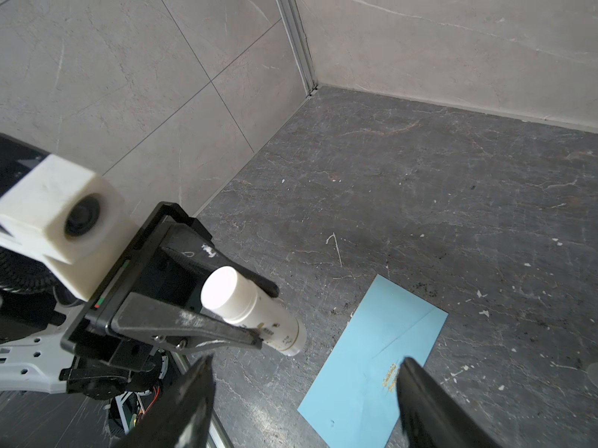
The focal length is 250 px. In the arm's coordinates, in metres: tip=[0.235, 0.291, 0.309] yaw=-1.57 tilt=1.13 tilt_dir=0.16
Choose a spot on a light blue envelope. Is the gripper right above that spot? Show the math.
Light blue envelope: pixel (348, 406)
Spot straight below the gripper: (377, 405)
Error right in the image ≈ -0.037 m
Error up in the image ≈ 0.000 m
Image right, in the arm's axes = (cos(yaw), sin(yaw)) = (cos(-1.57), sin(-1.57)) = (0.001, -1.000)
Image up, in the arm's axes = (-sin(yaw), cos(yaw)) = (1.000, 0.001)
Move = error right × image right + error up × image up = -0.037 × (0.001, -1.000) + 0.000 × (1.000, 0.001) = (0.000, 0.037) m
New position = tip + move = (0.235, 0.291) + (0.000, 0.037) = (0.235, 0.328) m
Length of the move = √(0.000² + 0.037²) = 0.037 m
Lined up (within 0.02 m)? 0.037 ≥ 0.02, so no
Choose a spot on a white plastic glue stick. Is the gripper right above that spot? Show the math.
White plastic glue stick: pixel (231, 294)
Spot straight below the gripper: (377, 405)
Error right in the image ≈ -0.041 m
Error up in the image ≈ 0.034 m
Image right, in the arm's axes = (cos(yaw), sin(yaw)) = (cos(-1.57), sin(-1.57)) = (0.001, -1.000)
Image up, in the arm's axes = (-sin(yaw), cos(yaw)) = (1.000, 0.001)
Move = error right × image right + error up × image up = -0.041 × (0.001, -1.000) + 0.034 × (1.000, 0.001) = (0.034, 0.041) m
New position = tip + move = (0.235, 0.291) + (0.034, 0.041) = (0.269, 0.332) m
Length of the move = √(0.034² + 0.041²) = 0.053 m
Lined up (within 0.02 m)? 0.053 ≥ 0.02, so no
